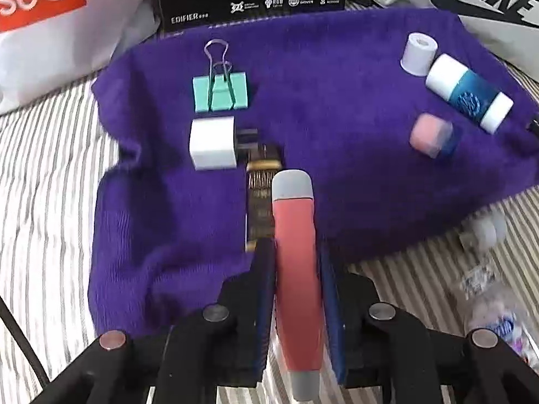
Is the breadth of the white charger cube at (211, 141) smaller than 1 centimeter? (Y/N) N
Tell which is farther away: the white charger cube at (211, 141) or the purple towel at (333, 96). Of the two, the white charger cube at (211, 141) and the purple towel at (333, 96), the farther is the purple towel.
